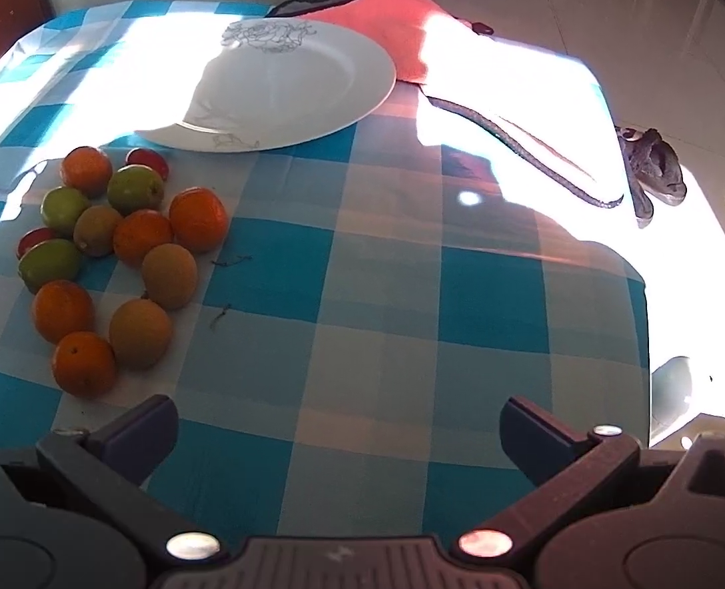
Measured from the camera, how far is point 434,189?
0.938 feet

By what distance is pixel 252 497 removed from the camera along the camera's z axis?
0.603ft

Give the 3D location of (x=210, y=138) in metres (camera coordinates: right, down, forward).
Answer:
(-0.092, -0.095, 0.283)

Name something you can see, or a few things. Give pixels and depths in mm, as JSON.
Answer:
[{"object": "dark strap", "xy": [532, 150], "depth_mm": 304}, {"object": "red cloth", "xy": [392, 23], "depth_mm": 372}]

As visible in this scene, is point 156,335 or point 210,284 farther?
point 210,284

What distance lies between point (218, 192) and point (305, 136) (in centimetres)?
6.1

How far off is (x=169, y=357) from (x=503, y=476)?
15.7 cm

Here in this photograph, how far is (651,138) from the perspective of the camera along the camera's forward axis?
73.2 cm

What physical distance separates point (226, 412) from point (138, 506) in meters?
0.143

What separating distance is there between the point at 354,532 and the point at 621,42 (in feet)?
5.078

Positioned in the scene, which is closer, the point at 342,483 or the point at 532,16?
the point at 342,483

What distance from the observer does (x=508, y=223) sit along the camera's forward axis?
10.80 inches

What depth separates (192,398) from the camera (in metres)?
0.204

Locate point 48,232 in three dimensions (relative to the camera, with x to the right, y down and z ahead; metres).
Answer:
(-0.173, -0.034, 0.234)

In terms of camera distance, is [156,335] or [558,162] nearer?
[156,335]

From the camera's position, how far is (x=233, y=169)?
0.283 meters

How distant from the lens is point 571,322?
0.786 ft

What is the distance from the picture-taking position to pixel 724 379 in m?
0.579
